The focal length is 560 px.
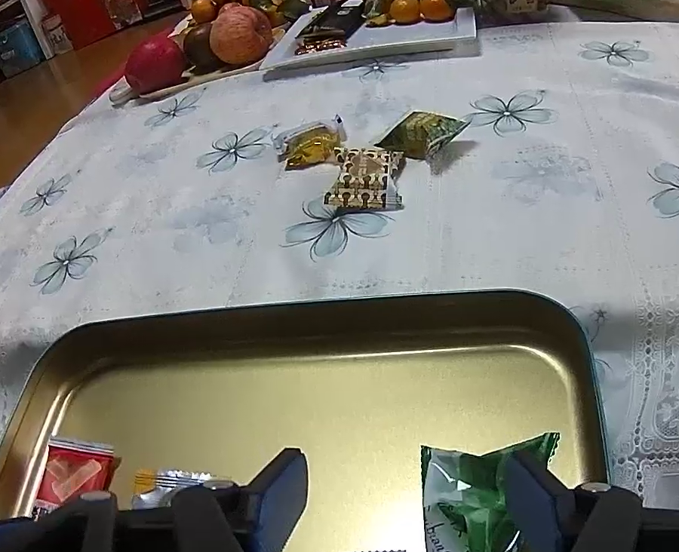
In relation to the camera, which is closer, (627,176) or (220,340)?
(220,340)

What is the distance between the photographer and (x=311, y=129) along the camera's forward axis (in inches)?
18.62

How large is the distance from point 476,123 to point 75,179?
43.9 centimetres

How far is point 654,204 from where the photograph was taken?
1.068ft

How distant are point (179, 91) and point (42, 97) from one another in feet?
6.966

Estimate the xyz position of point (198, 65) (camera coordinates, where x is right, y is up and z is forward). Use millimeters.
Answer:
(-197, 286, 715)

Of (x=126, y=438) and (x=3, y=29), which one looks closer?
(x=126, y=438)

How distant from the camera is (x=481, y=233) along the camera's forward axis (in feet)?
1.133

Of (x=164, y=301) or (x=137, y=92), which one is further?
(x=137, y=92)

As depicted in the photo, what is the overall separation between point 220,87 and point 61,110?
5.751 feet

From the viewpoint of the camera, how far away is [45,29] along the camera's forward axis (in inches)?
110.19

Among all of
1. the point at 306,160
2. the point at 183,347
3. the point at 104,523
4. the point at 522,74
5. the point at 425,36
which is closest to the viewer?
the point at 104,523

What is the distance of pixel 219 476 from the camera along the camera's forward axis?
0.831ft

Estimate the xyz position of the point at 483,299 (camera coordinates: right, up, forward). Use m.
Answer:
(0.068, -0.011, 0.261)

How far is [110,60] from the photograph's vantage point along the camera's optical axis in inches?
91.62

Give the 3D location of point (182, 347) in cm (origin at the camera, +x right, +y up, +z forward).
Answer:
(-9.2, -4.0, 31.9)

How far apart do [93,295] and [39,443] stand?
0.140 m

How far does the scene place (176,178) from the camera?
1.675ft

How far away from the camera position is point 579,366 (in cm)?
23.5

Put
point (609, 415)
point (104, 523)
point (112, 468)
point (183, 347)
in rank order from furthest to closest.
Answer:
point (183, 347)
point (112, 468)
point (609, 415)
point (104, 523)

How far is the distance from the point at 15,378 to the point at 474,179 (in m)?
0.402

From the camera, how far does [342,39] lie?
0.666m

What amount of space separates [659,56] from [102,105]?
731mm
